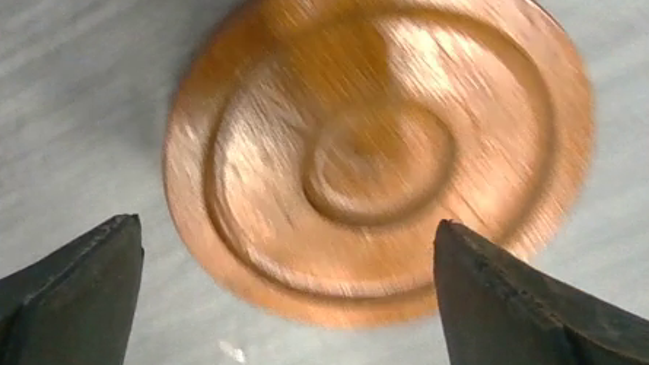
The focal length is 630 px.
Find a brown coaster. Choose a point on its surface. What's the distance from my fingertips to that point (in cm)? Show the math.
Where the fingertips would meet: pixel (285, 228), depth: about 14.9 cm
Brown coaster: pixel (384, 108), depth: about 15.5 cm
Ahead = object depth - fingertip depth = 15.5 - 14.9 = 0.6 cm
Right of the fingertips: about 2.4 cm
Down from the fingertips: about -2.9 cm
Straight-line distance = sqrt(ahead^2 + right^2 + down^2) = sqrt(0.6^2 + 2.4^2 + (-2.9)^2) = 3.8 cm
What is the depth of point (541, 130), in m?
0.16
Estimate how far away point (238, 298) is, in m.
0.19
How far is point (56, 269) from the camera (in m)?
0.10
